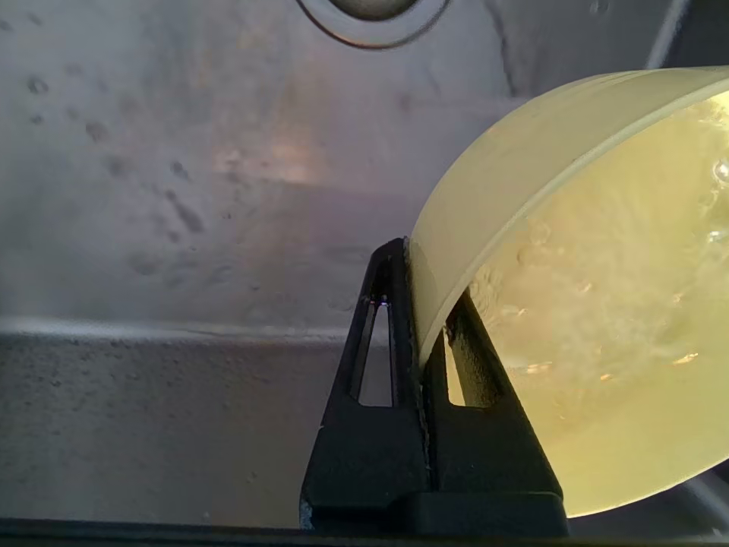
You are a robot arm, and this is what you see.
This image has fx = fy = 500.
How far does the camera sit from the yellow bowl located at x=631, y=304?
~15.7 cm

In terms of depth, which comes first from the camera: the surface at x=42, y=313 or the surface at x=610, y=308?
the surface at x=610, y=308

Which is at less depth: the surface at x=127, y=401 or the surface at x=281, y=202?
the surface at x=127, y=401

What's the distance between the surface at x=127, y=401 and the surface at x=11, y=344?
~8.4 cm

